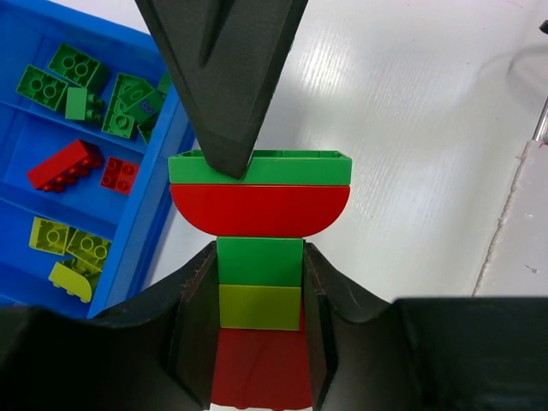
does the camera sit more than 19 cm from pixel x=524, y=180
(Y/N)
Y
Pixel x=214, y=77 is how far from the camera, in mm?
Maybe 106 mm.
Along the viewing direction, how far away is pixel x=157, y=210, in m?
About 0.330 m.
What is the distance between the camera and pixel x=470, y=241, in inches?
13.1 in from the camera.
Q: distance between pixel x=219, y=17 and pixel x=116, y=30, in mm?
Straight line: 227 mm.
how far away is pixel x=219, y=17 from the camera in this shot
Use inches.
The depth is 3.9 in.
